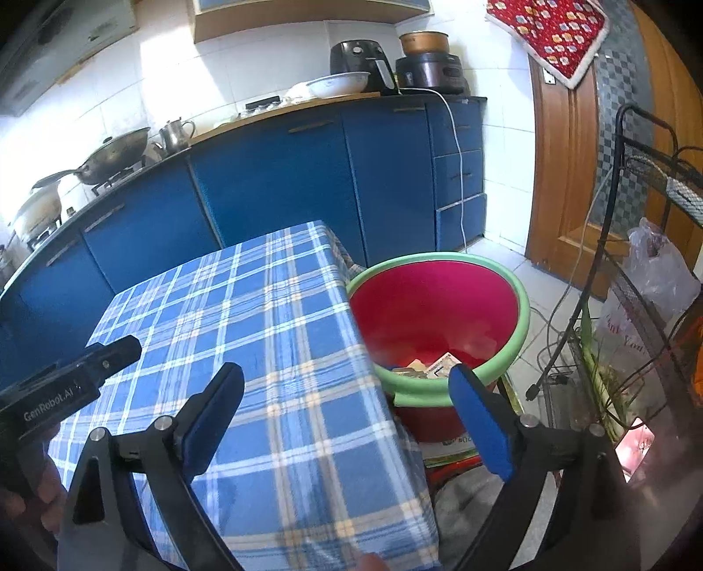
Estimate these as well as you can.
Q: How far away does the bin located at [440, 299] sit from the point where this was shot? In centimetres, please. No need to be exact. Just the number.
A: 44
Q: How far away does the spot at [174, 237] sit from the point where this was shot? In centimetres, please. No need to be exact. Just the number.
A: 63
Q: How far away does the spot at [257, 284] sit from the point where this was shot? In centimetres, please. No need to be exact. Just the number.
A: 39
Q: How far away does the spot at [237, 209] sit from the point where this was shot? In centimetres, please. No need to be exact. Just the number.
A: 70
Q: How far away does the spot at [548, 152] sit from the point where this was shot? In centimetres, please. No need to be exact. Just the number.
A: 75
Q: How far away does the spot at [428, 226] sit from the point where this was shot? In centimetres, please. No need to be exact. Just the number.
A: 113
